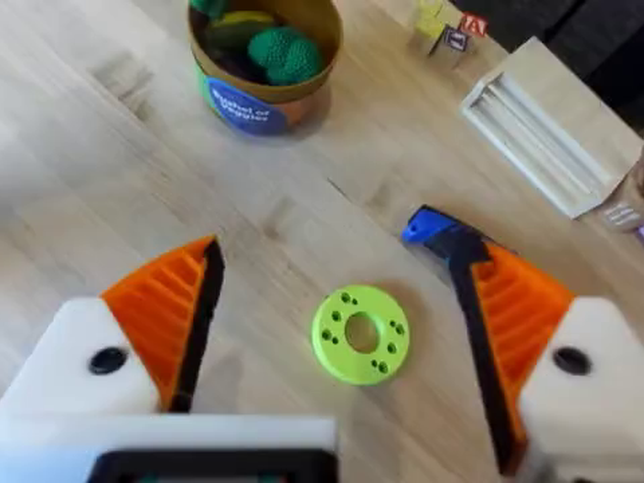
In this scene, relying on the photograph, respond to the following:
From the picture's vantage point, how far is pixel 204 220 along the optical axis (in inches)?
18.09

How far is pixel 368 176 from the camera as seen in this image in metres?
0.517

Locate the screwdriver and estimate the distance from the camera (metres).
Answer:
[442,231], 0.474 metres

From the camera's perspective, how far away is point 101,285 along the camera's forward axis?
1.378 ft

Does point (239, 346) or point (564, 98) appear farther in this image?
point (564, 98)

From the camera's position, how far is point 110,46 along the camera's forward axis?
502 mm

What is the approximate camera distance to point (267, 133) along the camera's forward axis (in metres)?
0.489

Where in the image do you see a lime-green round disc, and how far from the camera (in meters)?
(360,334), 0.448 meters

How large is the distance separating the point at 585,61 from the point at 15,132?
179.2 centimetres

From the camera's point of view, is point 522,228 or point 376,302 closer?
point 376,302

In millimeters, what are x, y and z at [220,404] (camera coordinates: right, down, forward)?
(-83, 134, 408)

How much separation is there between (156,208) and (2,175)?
0.438 ft

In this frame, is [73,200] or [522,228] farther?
[522,228]

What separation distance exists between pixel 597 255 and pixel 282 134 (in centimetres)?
37.5

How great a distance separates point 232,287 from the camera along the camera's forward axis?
0.444 m

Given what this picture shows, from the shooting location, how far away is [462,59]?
60.2 cm

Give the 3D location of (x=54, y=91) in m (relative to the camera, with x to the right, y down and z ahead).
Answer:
(-0.257, -0.144, 0.472)

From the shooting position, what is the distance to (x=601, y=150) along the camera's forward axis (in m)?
0.537

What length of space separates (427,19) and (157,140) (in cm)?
34.6
